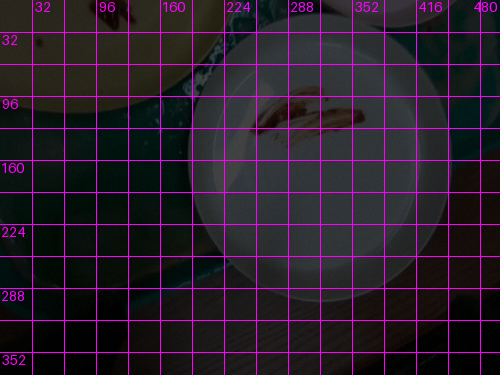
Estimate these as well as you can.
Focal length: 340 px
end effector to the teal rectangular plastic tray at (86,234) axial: 0.098 m
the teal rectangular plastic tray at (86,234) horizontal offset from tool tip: left 0.119 m
